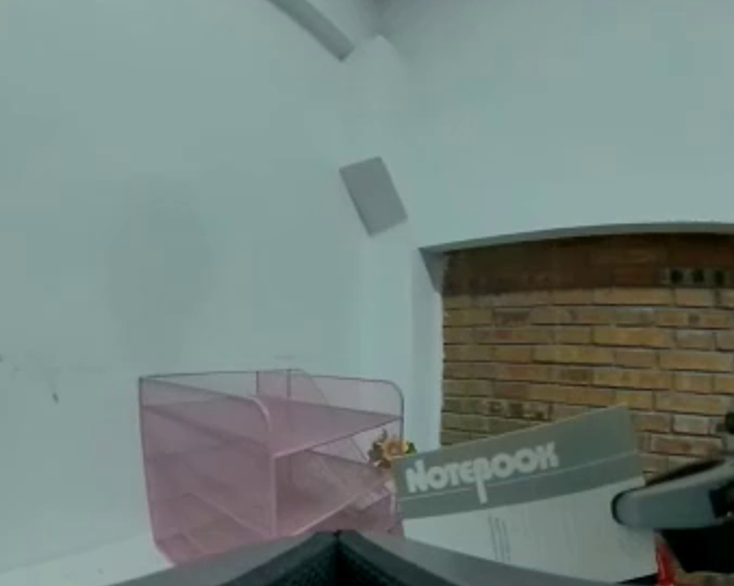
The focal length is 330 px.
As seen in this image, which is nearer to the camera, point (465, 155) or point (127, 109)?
point (127, 109)

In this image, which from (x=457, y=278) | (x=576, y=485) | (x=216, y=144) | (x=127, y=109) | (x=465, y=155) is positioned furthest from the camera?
(x=457, y=278)

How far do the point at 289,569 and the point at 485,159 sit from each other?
107.1 cm

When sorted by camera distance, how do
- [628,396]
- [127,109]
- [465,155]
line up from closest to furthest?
[127,109] < [628,396] < [465,155]

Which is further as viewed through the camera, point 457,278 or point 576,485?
point 457,278

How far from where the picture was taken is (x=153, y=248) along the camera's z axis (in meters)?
0.505

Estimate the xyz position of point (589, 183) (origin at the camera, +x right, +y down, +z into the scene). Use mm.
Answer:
(578, -312, 807)

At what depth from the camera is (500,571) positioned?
0.201 feet

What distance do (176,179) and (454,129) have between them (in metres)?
0.815

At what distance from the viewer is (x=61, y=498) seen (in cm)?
29.5

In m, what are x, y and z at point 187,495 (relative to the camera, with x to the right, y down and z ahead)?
(-0.212, 0.231, 0.299)

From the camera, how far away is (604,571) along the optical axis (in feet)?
0.519

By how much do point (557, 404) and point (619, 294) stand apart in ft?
1.209

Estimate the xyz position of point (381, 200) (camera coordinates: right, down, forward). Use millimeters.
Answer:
(43, -277, 1008)

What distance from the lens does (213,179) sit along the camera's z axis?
62.8cm

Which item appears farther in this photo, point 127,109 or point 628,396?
point 628,396

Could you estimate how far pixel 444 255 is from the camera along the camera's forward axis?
114.9 centimetres

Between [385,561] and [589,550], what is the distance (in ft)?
0.724

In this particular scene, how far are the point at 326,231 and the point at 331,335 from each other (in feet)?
0.931

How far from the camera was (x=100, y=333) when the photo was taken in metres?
0.410

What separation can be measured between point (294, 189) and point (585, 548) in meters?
0.856

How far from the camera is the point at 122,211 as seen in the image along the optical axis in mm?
468

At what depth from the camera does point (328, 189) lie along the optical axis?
3.079 feet
